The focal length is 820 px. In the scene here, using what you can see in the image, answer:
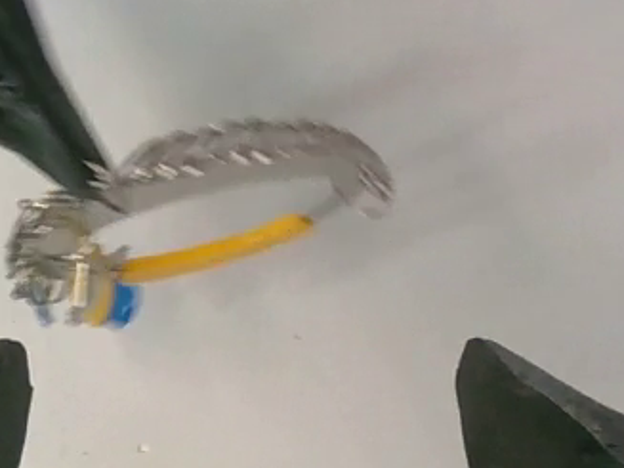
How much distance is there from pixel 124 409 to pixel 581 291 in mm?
245

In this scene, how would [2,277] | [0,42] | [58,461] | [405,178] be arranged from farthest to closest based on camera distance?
[405,178], [2,277], [58,461], [0,42]

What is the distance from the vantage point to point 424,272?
0.439 meters

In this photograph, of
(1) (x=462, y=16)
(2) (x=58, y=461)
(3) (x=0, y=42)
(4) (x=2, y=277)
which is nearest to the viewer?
(3) (x=0, y=42)

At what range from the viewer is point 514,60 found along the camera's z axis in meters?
0.486

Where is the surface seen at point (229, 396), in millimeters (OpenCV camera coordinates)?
(-42, 82, 409)

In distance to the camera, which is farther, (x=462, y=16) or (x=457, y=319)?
(x=462, y=16)

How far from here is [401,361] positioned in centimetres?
42.1

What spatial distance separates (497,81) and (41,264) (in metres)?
0.300

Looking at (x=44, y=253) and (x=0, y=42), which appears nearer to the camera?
(x=0, y=42)

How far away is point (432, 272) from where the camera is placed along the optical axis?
0.439 meters

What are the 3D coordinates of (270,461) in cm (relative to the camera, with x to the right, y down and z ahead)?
(-2.1, 11.2, 40.0)

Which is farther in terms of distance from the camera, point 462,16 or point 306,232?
point 462,16

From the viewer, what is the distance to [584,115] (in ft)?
1.565

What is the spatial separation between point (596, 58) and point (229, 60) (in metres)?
0.212

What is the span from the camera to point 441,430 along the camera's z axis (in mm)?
412

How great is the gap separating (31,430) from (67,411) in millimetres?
20

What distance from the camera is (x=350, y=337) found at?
16.69 inches

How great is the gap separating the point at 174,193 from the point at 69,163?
0.039 metres

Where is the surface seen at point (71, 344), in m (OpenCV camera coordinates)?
(-0.123, 0.057, 0.410)

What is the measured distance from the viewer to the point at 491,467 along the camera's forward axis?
5.17 inches

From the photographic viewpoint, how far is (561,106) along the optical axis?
1.568 feet
